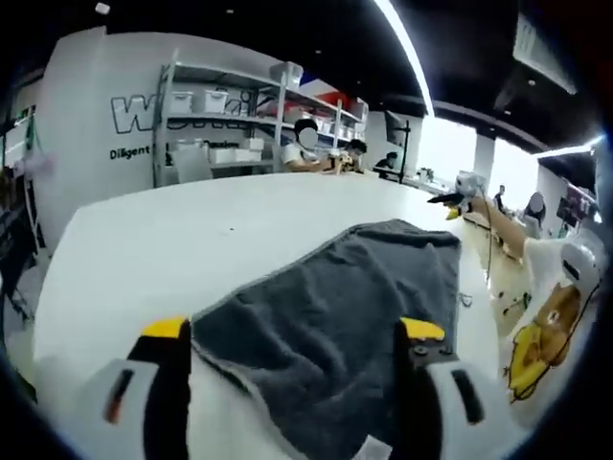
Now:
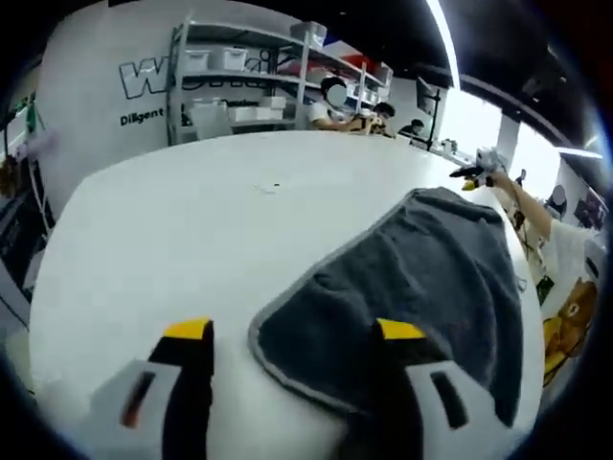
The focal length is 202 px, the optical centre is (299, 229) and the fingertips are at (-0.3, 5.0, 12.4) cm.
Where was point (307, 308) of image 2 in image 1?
[228, 315]
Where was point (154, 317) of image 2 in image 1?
[134, 318]
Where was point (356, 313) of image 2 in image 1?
[260, 319]
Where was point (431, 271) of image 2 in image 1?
[344, 294]
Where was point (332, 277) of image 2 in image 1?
[251, 296]
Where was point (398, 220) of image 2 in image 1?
[326, 254]
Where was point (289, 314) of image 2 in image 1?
[215, 317]
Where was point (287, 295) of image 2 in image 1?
[216, 305]
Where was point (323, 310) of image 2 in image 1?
[238, 317]
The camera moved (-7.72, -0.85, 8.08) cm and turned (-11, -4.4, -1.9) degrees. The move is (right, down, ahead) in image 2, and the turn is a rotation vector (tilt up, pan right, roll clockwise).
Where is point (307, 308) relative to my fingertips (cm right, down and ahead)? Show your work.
In image 1: (228, 315)
Lens distortion: too large to triangulate
Estimated depth ≈ 15.5 cm
Right of the camera ≈ 0.7 cm
Down from the camera ≈ 6.4 cm
Offset = (right, down, depth) - fingertips = (0.7, 6.4, 15.5) - (-0.3, 5.0, 12.4) = (1.0, 1.4, 3.1) cm
Between the fingers? no
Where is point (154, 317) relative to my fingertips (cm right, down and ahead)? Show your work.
In image 1: (134, 318)
Lens distortion: too large to triangulate
Estimated depth ≈ 13.2 cm
Right of the camera ≈ -12.9 cm
Down from the camera ≈ 7.9 cm
Offset = (right, down, depth) - fingertips = (-12.9, 7.9, 13.2) - (-0.3, 5.0, 12.4) = (-12.6, 2.9, 0.8) cm
Between the fingers? no
